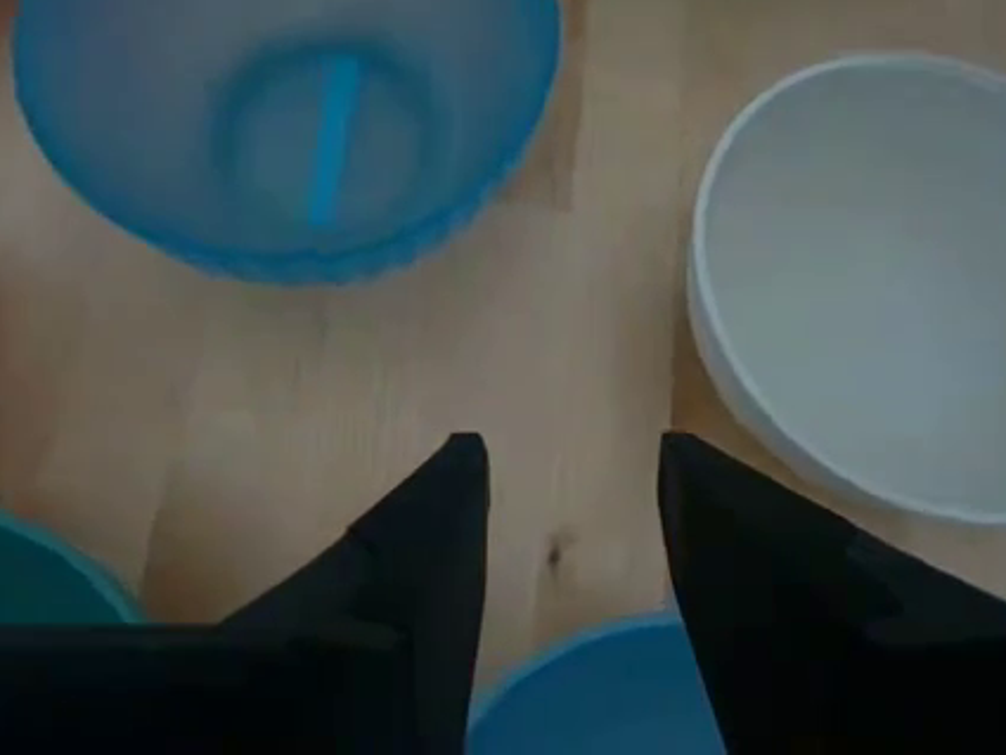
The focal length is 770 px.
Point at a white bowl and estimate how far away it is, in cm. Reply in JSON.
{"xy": [933, 294], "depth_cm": 28.8}
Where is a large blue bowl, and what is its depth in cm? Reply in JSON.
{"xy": [282, 79], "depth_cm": 31.0}
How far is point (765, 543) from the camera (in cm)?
7.3
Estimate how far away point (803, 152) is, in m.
0.266
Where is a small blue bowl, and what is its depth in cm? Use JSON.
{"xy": [590, 697], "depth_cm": 21.4}
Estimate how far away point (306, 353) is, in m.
0.280
